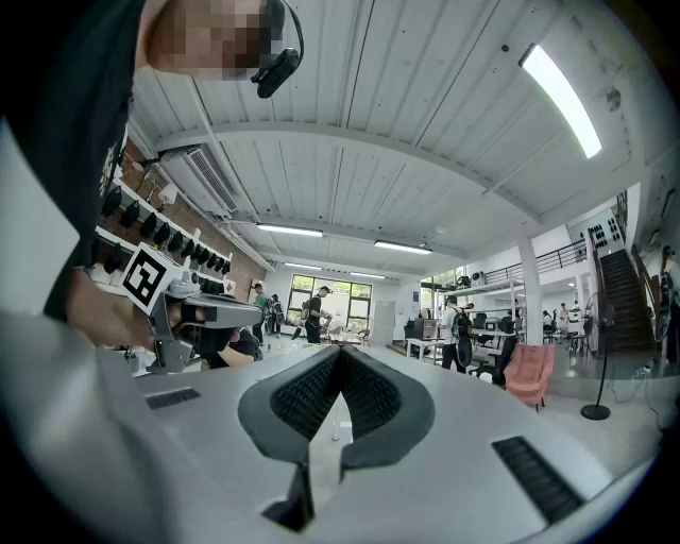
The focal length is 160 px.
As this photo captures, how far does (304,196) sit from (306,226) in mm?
782

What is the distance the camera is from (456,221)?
7.951 ft

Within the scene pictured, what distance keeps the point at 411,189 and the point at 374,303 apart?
417.2cm

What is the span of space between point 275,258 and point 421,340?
15.312 feet

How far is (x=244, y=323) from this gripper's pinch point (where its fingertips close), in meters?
0.150

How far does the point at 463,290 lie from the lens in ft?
9.399

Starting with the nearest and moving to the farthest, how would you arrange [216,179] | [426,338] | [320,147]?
[320,147] → [216,179] → [426,338]

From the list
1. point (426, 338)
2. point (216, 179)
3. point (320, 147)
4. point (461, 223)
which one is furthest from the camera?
point (426, 338)

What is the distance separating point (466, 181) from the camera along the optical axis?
139.7 cm

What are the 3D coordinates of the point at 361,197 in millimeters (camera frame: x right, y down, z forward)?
(306, -1058, 2300)

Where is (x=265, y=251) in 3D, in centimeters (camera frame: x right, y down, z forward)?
(-234.1, -49.8, 467.0)

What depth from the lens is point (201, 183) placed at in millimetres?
1704

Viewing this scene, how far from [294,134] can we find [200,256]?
2099mm

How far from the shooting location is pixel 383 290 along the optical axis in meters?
5.603

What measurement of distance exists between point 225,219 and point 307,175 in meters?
2.002

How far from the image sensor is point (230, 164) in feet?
5.724

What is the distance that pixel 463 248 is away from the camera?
3.302 metres

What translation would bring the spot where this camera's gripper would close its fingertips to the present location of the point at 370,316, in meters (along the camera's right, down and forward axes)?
(0.998, 1.618, 5.253)

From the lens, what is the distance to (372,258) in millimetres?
4820

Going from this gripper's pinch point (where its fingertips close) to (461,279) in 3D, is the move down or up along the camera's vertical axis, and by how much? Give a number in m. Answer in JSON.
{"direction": "down", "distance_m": 0.244}

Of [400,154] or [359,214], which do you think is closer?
[400,154]

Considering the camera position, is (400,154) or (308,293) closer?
(400,154)

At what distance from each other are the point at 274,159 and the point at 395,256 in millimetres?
3720

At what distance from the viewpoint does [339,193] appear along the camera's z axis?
229.1cm

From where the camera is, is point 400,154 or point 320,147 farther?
point 320,147

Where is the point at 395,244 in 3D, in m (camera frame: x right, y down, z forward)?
(1.002, -0.417, 2.873)

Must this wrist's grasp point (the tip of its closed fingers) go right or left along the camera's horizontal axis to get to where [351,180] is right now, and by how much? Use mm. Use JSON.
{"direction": "right", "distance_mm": 137}
